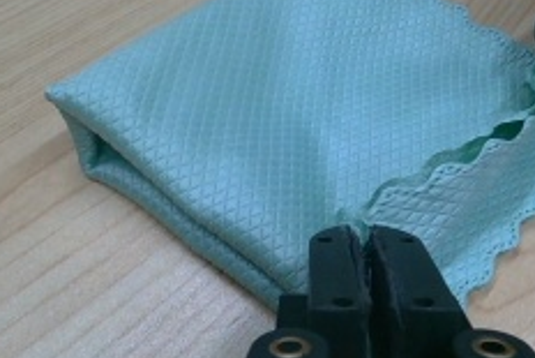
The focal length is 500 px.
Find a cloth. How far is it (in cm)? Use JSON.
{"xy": [319, 107], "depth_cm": 14.6}
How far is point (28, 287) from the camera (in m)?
0.119
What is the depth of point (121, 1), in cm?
17.8
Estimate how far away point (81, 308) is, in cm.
11.7
